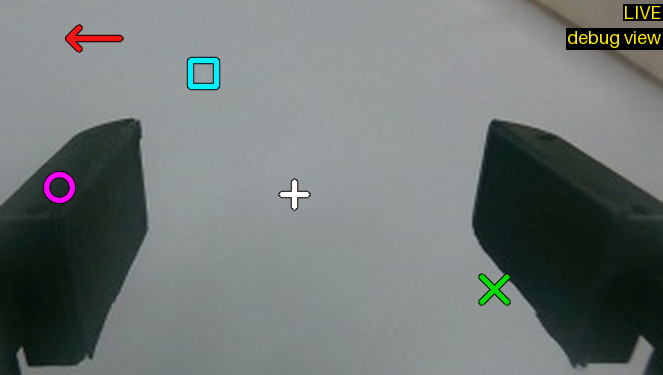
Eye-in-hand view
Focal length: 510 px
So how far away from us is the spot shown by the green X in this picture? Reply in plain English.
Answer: Its depth is about 22.6 cm.
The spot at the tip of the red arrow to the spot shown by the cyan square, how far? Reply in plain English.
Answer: Close to 8.0 cm.
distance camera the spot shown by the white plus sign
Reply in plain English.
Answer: Estimated at 23.5 cm.
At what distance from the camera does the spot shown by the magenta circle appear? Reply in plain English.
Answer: 7.5 cm.
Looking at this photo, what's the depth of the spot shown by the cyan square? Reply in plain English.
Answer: Close to 27.3 cm.
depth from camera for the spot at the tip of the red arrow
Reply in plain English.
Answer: The depth is 26.9 cm.
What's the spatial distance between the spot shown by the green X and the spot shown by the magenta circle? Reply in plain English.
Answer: roughly 19.3 cm
